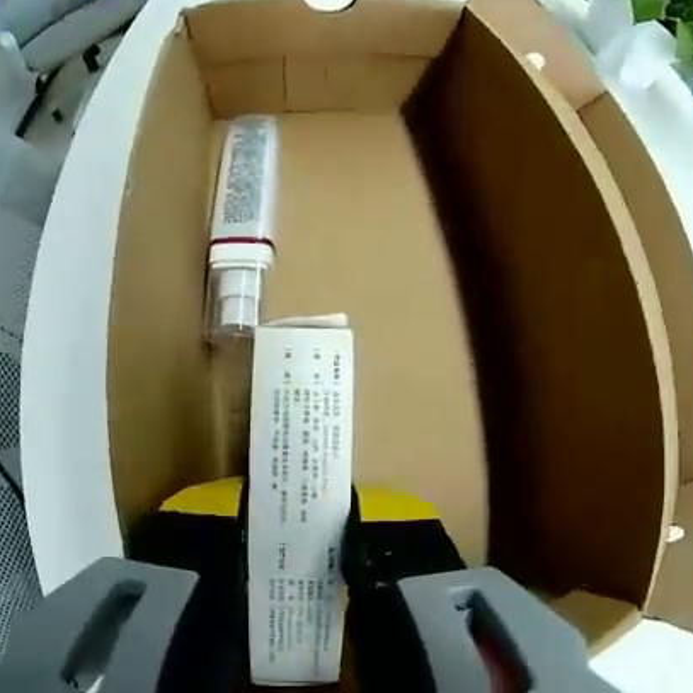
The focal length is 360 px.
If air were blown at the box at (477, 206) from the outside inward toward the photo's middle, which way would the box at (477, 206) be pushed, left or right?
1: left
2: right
1
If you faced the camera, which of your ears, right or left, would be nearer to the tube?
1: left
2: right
2
